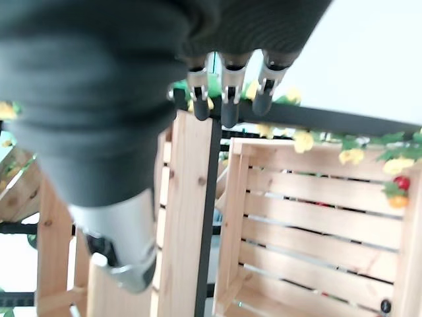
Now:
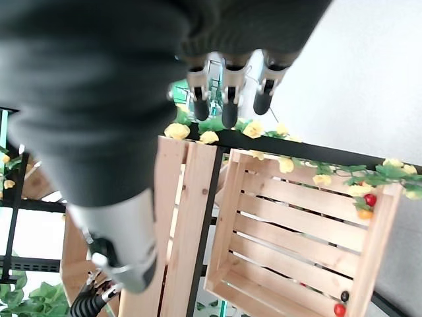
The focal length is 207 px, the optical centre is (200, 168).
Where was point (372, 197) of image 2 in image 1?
[405, 179]
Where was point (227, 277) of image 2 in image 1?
[240, 296]
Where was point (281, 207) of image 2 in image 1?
[295, 204]
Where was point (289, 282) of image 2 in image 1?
[315, 295]
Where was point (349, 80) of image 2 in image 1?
[348, 68]
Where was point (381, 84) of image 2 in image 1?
[384, 66]
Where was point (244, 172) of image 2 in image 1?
[248, 169]
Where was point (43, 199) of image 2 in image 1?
[21, 221]
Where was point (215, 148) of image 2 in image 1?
[210, 122]
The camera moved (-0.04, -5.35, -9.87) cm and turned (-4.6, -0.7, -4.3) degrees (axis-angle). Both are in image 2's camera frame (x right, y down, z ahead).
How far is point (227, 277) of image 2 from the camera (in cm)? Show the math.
Match in image 1: (240, 296)
Lens distortion: small
Corrected for the turn = (240, 296) rotated by (4.6, 0.7, 4.3) degrees = (232, 277)
Parallax in x = 232 - 227 = 5 px, too small to triangulate
Depth by eye: about 74.9 cm
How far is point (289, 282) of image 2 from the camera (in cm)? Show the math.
Match in image 1: (315, 295)
Lens distortion: small
Corrected for the turn = (315, 295) rotated by (4.6, 0.7, 4.3) degrees = (304, 282)
Parallax in x = 304 - 289 = 15 px
Pixels from centre = 304 - 200 = 104 px
Depth = (focal length * move right - pixels from centre * move ahead) / parallax = (207 * (-0.04) - 104 * (-9.87)) / 15 = (-8.28 - (-1026.48)) / 15 = 1018.2 / 15 = 67.9 cm
